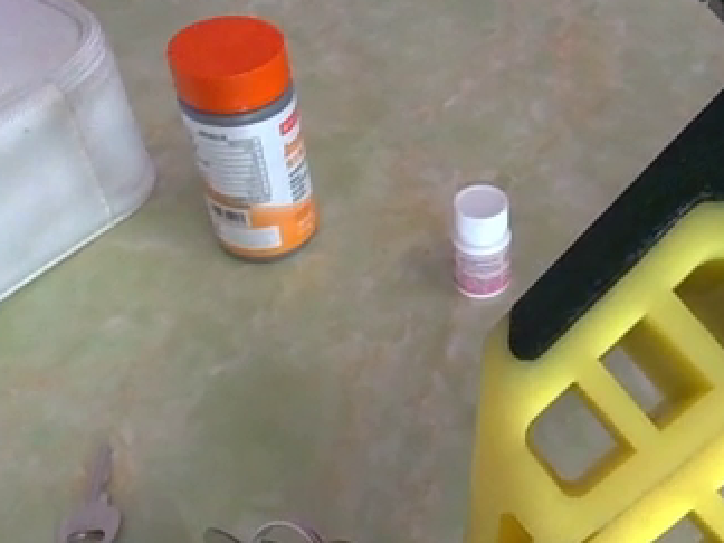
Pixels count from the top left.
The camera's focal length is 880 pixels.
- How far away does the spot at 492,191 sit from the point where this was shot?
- About 41.6cm
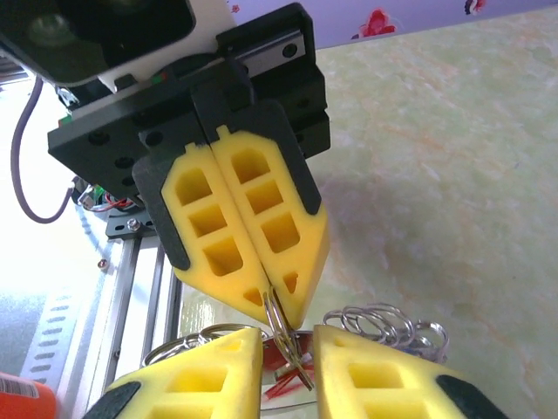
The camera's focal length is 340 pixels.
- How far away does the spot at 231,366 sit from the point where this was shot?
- About 7.0cm
